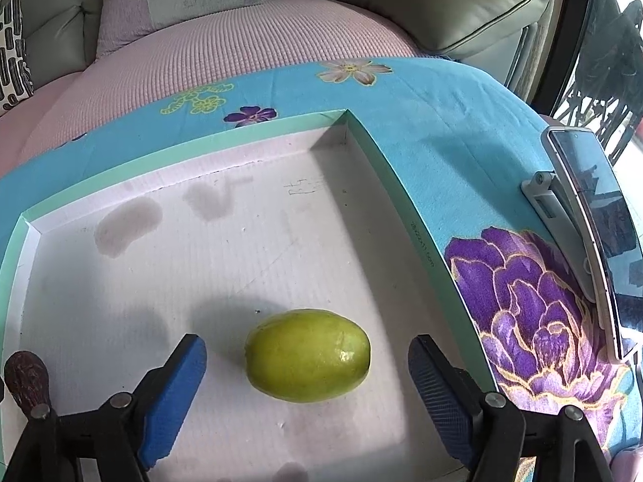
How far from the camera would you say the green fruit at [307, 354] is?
about 10.6 centimetres
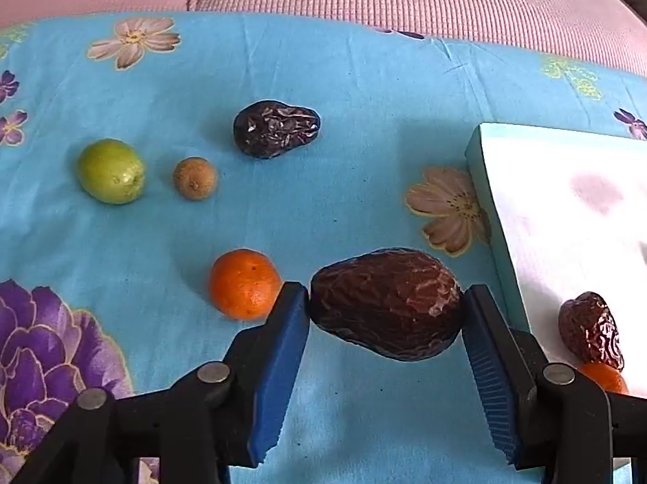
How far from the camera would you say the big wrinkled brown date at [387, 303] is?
about 11.0 centimetres
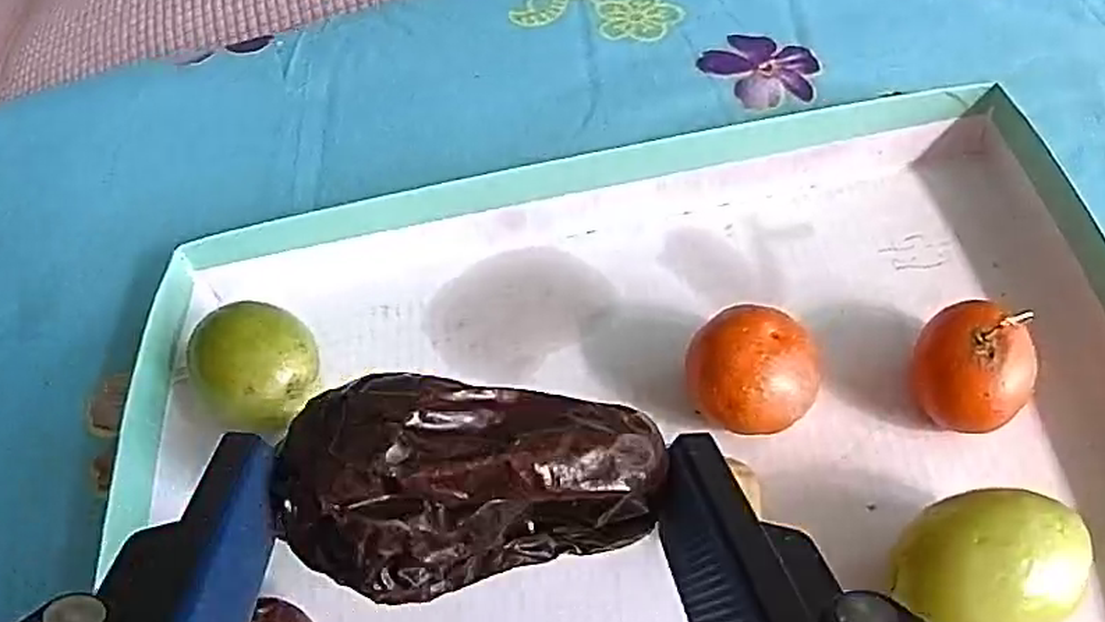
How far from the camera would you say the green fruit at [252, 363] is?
about 23.8 centimetres
